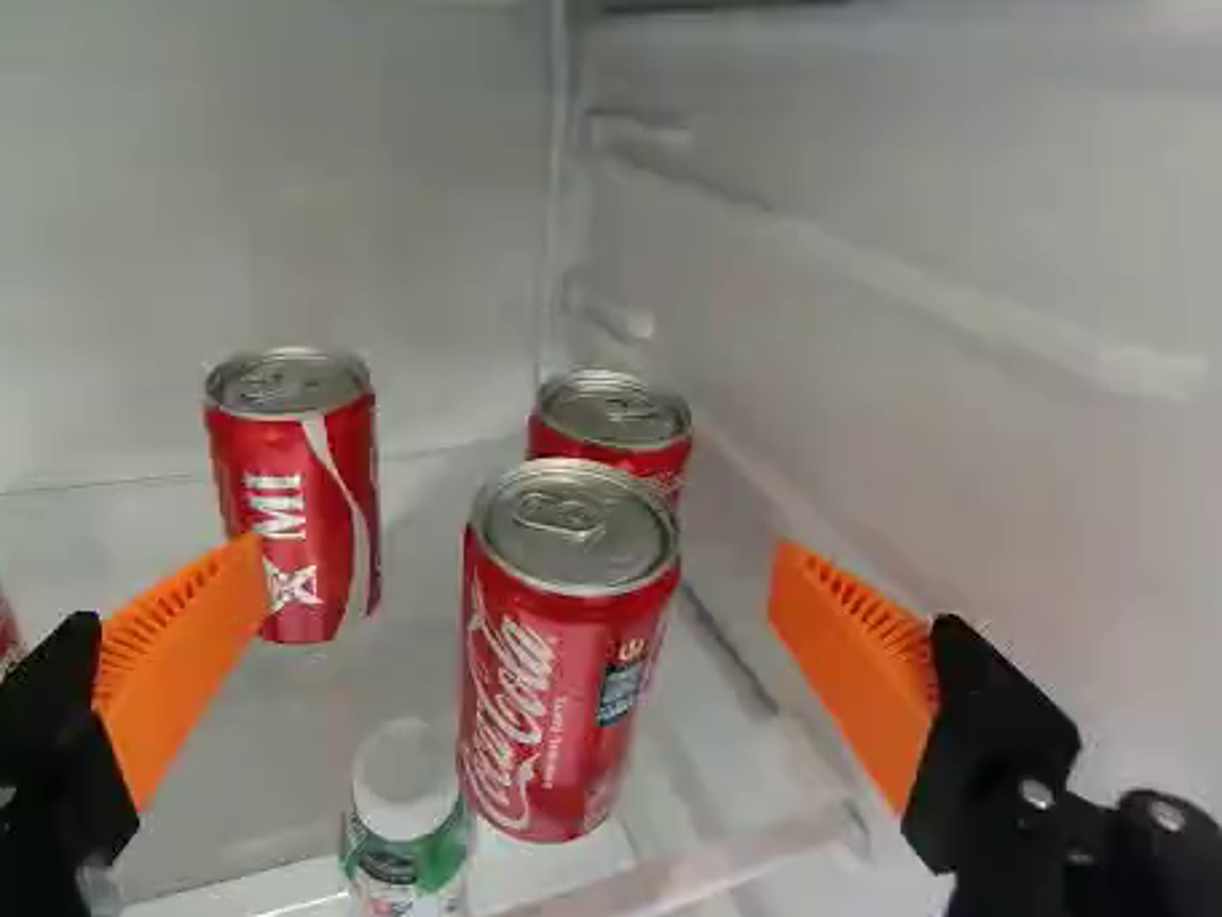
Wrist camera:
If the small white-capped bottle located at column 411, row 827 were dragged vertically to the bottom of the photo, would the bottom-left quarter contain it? yes
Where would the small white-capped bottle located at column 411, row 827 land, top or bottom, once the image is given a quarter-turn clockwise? top
